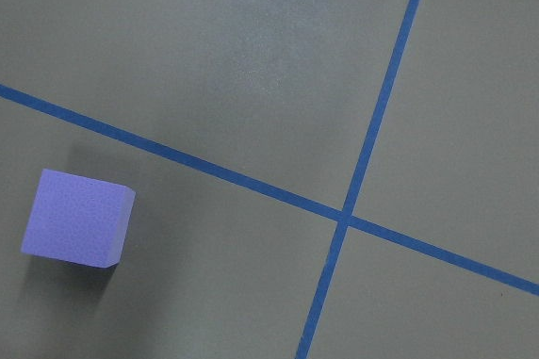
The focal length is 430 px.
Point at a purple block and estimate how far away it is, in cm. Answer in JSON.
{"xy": [79, 216], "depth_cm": 31.3}
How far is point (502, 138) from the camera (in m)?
0.426
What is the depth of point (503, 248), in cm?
41.1
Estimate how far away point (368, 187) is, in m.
0.404
